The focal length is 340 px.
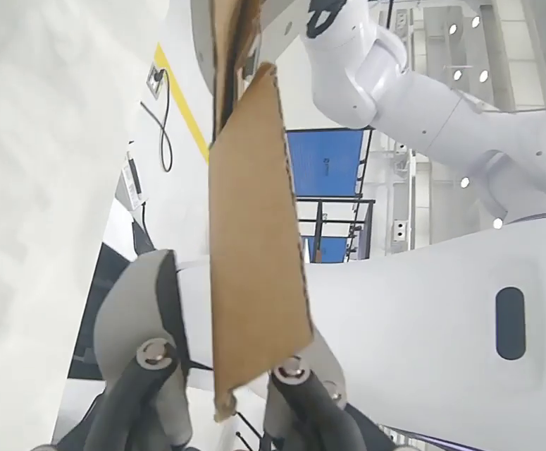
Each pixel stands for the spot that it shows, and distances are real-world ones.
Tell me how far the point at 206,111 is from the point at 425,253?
2084mm

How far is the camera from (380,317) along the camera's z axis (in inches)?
15.50

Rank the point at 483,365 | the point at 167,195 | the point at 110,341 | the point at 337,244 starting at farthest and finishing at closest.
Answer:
the point at 337,244 → the point at 167,195 → the point at 483,365 → the point at 110,341

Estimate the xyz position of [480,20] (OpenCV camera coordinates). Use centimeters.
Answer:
(298.1, -293.5, 552.8)

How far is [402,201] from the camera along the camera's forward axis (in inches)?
204.35

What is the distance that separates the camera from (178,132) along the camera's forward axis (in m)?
1.875

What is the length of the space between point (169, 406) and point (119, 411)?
0.015m

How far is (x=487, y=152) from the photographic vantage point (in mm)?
477

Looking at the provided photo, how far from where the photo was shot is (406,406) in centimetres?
35.4

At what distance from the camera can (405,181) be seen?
5.207m

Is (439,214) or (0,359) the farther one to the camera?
(439,214)

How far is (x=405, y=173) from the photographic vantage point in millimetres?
5220

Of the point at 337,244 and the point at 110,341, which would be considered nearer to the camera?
the point at 110,341

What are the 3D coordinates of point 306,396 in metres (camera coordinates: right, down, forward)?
(0.009, 0.041, 0.078)

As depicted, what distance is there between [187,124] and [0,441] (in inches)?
75.46

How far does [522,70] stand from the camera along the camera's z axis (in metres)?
4.925

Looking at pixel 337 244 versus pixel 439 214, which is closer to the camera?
pixel 337 244

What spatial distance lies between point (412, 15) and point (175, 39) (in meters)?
5.221

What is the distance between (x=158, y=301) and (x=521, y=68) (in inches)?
242.53

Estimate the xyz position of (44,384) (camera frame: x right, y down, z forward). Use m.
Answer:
(-0.230, 0.157, 0.291)

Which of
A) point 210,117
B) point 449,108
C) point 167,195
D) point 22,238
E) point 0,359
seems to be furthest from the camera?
point 210,117

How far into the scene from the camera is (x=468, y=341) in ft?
1.102

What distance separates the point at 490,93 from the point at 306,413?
6427 millimetres
